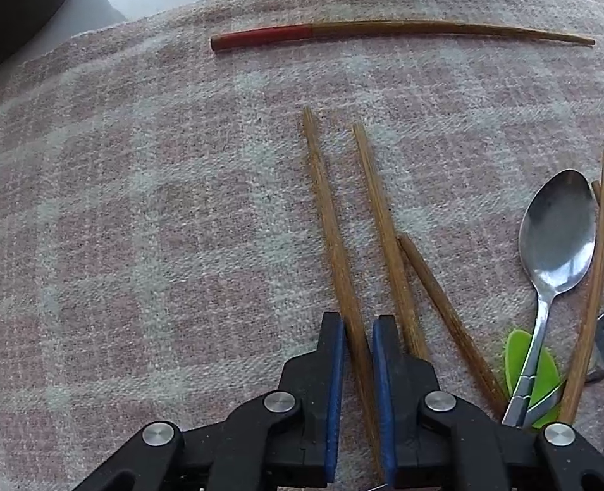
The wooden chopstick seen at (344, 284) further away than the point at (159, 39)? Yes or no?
no
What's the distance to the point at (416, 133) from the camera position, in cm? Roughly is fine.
around 15 centimetres
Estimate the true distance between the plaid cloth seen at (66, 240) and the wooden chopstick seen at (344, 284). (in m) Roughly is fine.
around 0.11 metres
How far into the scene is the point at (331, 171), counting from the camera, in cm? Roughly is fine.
around 14 centimetres
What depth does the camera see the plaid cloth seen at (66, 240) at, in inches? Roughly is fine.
around 6 inches
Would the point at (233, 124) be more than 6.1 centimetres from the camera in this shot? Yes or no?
yes
